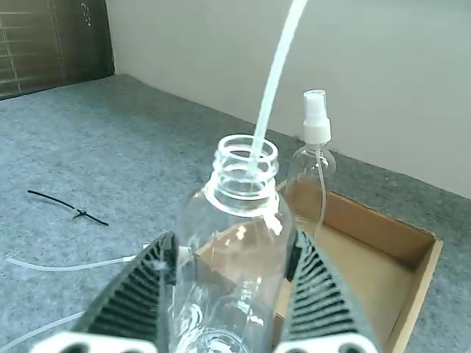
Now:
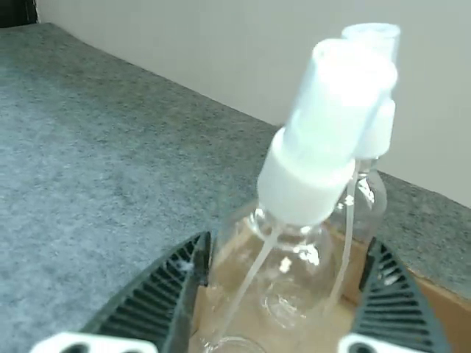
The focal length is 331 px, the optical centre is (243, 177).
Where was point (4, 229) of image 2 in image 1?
[143, 200]
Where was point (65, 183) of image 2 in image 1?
[168, 177]
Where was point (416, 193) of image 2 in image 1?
[389, 175]
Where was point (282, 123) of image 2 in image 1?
[297, 134]
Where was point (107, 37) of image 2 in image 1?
[169, 82]
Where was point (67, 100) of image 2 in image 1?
[153, 128]
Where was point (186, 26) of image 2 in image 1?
[227, 73]
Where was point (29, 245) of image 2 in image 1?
[159, 207]
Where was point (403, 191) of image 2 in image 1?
[380, 174]
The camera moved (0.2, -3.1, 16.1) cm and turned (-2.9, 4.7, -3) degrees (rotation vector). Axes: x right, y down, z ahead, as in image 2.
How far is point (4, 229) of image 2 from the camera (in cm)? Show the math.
Match in image 1: (143, 200)
Lens distortion: small
Corrected for the turn = (143, 200) rotated by (2.9, -4.7, 3) degrees = (112, 178)
Shift in x = 112 - 4 = 108 px
Pixels from centre = 112 - 243 = -131 px
Depth = (focal length * move right - pixels from centre * move ahead) / shift = (331 * 0.2 - (-131) * 16.1) / 108 = (66.2 - (-2109.1)) / 108 = 2175.3 / 108 = 20.1 cm
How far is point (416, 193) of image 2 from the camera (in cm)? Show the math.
Match in image 1: (389, 175)
Lens distortion: small
Corrected for the turn = (389, 175) rotated by (2.9, -4.7, 3) degrees = (358, 165)
Shift in x = 358 - 416 = -58 px
Pixels from centre = 358 - 243 = 115 px
Depth = (focal length * move right - pixels from centre * move ahead) / shift = (331 * 0.2 - 115 * 16.1) / (-58) = (66.2 - 1851.5) / (-58) = -1785.3 / (-58) = 30.8 cm
